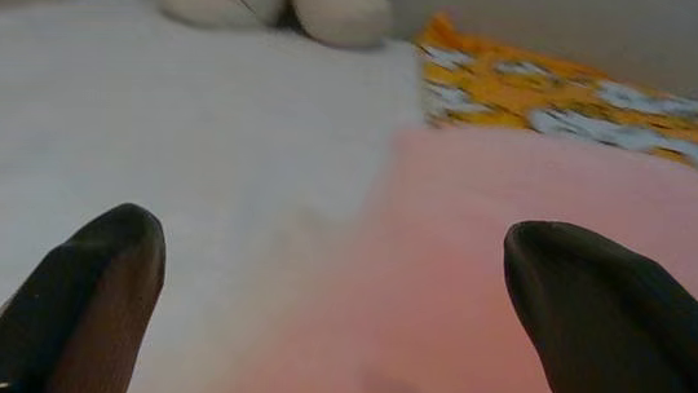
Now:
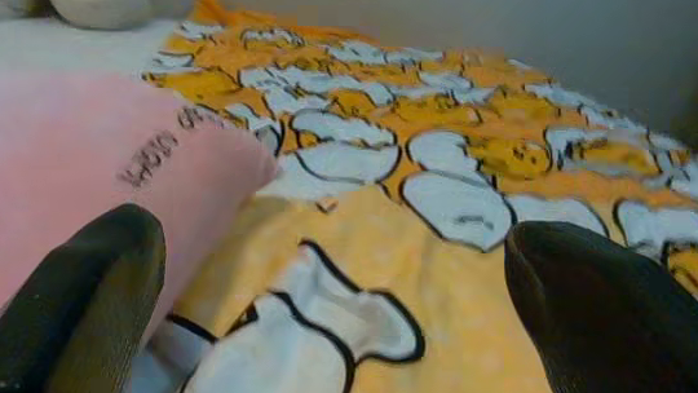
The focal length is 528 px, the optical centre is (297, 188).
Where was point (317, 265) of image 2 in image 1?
out of view
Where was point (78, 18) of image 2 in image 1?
[326, 35]
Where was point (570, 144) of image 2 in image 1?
out of view
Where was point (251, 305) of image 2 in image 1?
out of view
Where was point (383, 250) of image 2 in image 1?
out of view
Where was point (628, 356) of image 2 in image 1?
on the gripper
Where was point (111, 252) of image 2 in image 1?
on the gripper
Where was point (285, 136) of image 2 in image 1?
hidden
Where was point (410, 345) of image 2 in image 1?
out of view
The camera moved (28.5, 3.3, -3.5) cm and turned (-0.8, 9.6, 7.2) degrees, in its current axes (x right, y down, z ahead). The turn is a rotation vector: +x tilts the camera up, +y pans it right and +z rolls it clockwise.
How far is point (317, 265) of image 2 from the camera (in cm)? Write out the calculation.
In image 1: out of view, so can't triangulate
Depth by eye ~ 33.0 cm
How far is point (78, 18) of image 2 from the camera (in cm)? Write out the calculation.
In image 1: (326, 35)
Lens distortion: small
Corrected for the turn = (326, 35) rotated by (0.8, -9.6, -7.2) degrees = (217, 29)
Shift in x = 217 - 78 = 139 px
Pixels from centre = 217 - 297 = -80 px
Depth = (focal length * move right - pixels from centre * move ahead) / shift = (528 * 28.5 - (-80) * (-3.5)) / 139 = (15048 - 280) / 139 = 14768 / 139 = 106.2 cm
